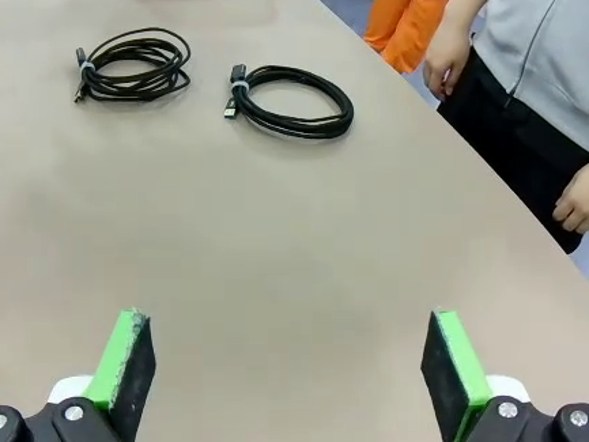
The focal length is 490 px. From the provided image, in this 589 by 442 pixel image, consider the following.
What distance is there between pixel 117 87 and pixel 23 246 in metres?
0.236

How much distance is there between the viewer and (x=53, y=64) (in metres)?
0.578

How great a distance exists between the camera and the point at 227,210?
18.04 inches

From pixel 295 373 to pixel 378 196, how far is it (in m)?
0.222

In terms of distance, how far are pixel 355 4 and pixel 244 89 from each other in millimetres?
2965

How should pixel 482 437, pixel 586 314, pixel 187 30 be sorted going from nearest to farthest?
pixel 482 437 → pixel 586 314 → pixel 187 30

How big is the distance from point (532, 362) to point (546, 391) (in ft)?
0.099

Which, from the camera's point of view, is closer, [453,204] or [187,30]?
[453,204]

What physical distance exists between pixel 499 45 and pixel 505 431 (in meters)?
0.728

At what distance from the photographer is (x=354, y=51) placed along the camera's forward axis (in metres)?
0.729

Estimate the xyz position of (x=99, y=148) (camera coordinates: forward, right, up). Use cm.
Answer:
(48.4, -20.3, 7.5)

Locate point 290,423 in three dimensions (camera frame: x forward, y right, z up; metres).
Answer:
(0.329, -0.002, -0.143)

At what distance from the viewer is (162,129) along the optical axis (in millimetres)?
522

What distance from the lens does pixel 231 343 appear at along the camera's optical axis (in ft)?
1.197

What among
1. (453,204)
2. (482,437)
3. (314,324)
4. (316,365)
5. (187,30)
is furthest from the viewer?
(187,30)

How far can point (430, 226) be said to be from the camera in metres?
0.489

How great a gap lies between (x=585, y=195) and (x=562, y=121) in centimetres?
13.6

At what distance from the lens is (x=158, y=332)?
1.180 feet

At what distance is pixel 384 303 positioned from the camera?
415 mm

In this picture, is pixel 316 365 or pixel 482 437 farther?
pixel 316 365

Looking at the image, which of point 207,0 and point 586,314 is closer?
point 586,314

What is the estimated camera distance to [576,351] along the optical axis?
41.1 centimetres

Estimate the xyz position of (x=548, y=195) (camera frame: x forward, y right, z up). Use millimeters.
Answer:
(710, 404, 38)
